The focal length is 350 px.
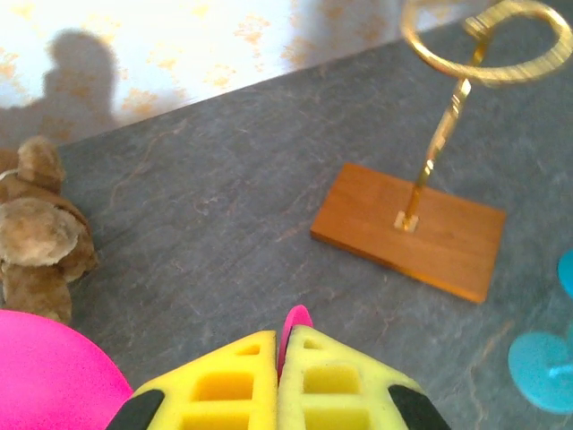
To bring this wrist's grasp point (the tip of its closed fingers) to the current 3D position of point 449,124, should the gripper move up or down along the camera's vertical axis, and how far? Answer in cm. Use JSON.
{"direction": "up", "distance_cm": 11.2}

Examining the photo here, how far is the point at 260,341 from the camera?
0.271 ft

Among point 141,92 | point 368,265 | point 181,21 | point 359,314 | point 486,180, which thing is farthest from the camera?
point 141,92

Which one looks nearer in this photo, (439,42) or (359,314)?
(359,314)

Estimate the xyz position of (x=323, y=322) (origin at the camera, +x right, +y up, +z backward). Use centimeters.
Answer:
(4.8, -12.3, -40.6)

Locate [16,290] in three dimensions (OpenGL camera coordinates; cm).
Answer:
(-28.3, -8.0, -37.1)

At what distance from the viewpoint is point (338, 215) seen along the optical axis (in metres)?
0.454

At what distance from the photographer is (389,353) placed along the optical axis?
0.382 metres

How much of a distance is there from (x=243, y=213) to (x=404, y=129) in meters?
0.280

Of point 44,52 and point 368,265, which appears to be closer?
point 368,265

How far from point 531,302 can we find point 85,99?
26.80 inches

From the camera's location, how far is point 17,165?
0.461m

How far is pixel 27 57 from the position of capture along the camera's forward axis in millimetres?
485

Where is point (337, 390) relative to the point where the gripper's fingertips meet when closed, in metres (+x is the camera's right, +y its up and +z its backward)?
(0.010, -0.001, 0.021)

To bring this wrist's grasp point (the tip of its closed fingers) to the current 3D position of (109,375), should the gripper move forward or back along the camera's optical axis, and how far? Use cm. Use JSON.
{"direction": "forward", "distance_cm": 3.7}

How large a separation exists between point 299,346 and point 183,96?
611mm

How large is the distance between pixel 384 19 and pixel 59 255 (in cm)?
62.8

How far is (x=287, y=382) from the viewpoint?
6.4cm

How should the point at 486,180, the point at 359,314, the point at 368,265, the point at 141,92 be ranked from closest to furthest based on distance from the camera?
the point at 359,314 < the point at 368,265 < the point at 486,180 < the point at 141,92

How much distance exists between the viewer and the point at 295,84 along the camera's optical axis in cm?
62.6

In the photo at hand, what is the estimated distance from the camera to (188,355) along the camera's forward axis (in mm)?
403

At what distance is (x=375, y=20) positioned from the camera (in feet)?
2.035

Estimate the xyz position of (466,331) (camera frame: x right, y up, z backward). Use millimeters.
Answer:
(203, -127, -385)

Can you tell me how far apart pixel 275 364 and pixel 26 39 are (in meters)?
0.587

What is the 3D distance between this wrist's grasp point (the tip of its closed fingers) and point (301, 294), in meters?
0.339

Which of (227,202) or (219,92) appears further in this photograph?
(219,92)

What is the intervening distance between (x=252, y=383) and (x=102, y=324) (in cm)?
43.5
